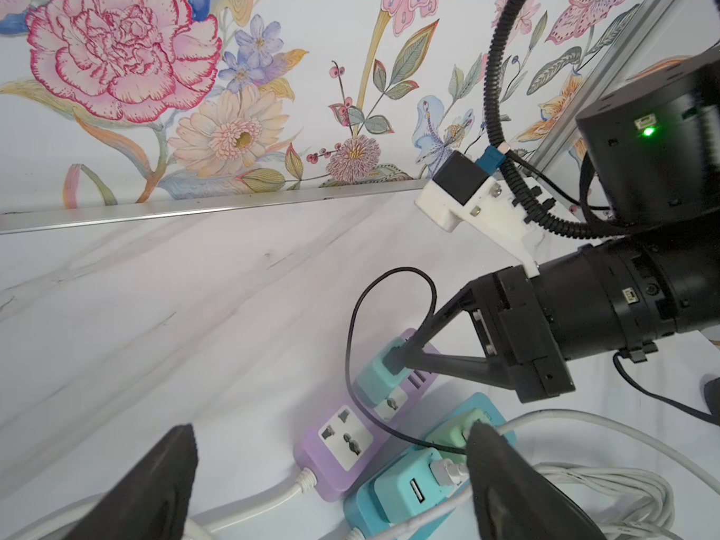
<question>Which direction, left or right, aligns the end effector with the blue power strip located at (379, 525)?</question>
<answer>Right</answer>
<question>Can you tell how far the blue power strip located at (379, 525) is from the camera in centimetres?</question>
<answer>24.3 centimetres</answer>
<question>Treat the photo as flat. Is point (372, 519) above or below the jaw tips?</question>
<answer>Below</answer>
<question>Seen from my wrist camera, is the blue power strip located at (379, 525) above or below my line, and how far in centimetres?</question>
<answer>Down: 18.2 centimetres</answer>
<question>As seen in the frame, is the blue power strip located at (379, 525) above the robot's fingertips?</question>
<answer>No</answer>
